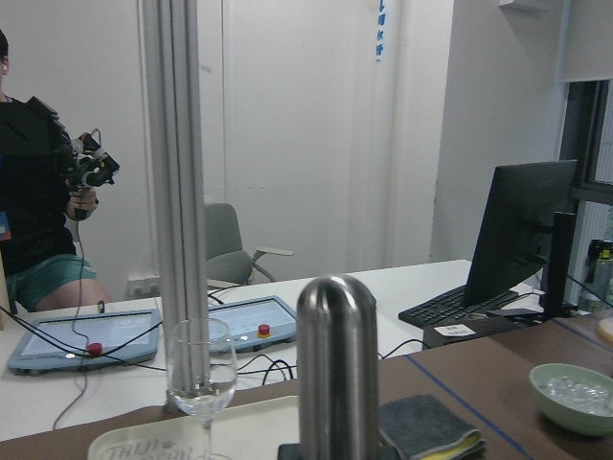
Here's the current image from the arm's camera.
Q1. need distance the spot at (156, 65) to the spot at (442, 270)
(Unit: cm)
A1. 135

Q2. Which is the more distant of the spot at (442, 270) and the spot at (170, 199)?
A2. spot at (442, 270)

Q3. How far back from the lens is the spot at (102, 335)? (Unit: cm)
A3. 104

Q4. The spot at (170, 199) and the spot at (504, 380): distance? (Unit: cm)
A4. 62

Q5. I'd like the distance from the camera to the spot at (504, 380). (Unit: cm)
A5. 76

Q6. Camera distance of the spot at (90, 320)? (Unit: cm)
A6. 112

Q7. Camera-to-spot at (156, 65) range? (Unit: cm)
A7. 56

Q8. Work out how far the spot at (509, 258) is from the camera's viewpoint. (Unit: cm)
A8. 105

